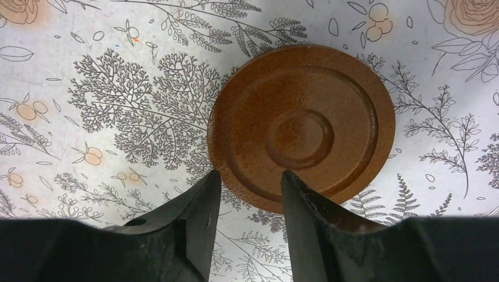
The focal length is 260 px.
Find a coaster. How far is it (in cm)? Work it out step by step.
Pixel: (302, 118)
Endpoints: (207, 142), (394, 111)
Apparent span = sqrt((394 - 207)^2 + (142 - 111)^2) = 190 px
Physical span: about 10.8 cm
Distance from the camera = focal length * physical span / apparent span = 260 * 10.8 / 190 = 14.8 cm
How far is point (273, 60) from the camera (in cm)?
13.1
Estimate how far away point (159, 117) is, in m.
0.159
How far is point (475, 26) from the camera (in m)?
0.129
